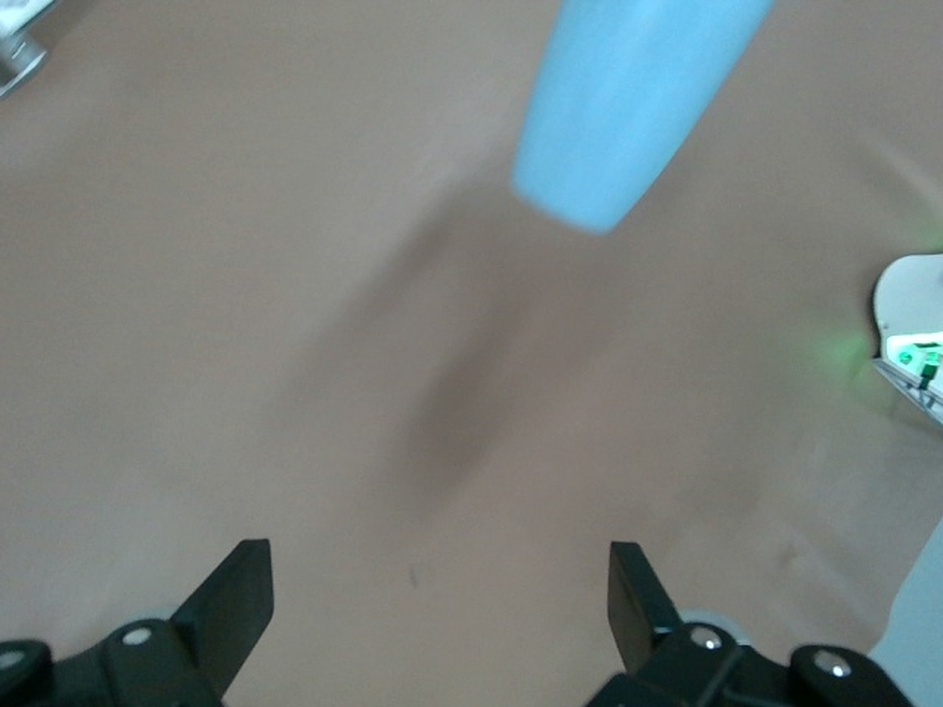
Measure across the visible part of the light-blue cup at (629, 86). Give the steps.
Actual span ≈ 8.8 cm
Edges: (552, 35), (692, 128)
Span in the image = √((692 - 552)² + (128 - 35)²) = 168 px
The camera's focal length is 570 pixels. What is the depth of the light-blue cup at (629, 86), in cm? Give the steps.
Distance = focal length · actual span / span in the image = 570 · 8.8 / 168 = 29.9 cm
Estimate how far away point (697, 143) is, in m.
0.719
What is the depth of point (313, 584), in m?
0.591
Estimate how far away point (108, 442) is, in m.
0.566
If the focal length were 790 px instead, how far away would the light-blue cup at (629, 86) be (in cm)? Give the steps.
Distance = focal length · actual span / span in the image = 790 · 8.8 / 168 = 41.4 cm
